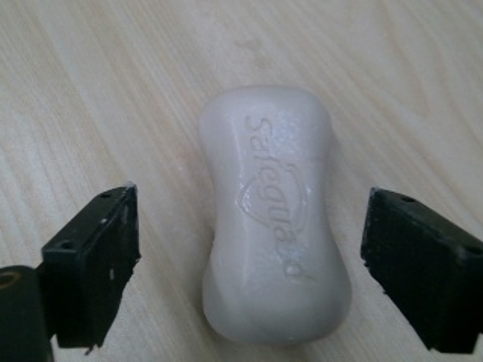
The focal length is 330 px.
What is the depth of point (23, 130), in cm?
14.4
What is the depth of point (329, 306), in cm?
10.4
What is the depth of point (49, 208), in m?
0.137
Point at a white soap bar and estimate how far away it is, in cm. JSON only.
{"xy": [275, 278], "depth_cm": 10.3}
